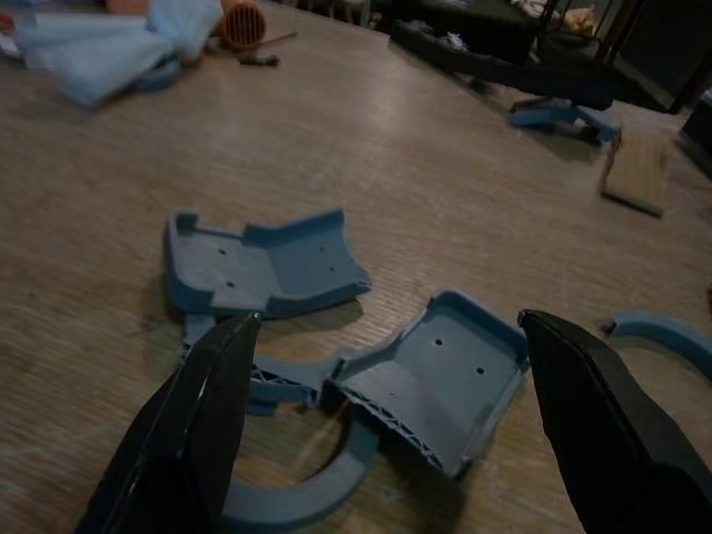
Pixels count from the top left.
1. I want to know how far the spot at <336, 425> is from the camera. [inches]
5.9 in
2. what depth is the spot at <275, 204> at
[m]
0.234 m
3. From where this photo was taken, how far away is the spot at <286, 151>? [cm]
27.5 cm
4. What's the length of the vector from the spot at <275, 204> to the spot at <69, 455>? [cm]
14.1 cm
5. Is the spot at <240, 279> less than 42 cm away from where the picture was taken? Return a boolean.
True
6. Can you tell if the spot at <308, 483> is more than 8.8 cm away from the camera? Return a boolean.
True
